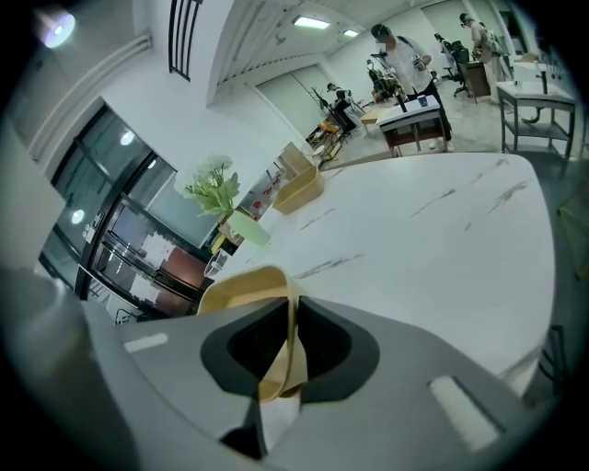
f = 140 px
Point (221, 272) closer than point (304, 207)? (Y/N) Y
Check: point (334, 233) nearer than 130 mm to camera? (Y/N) N
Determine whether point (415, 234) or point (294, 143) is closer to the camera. point (415, 234)
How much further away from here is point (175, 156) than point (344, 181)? roughly 1425 mm
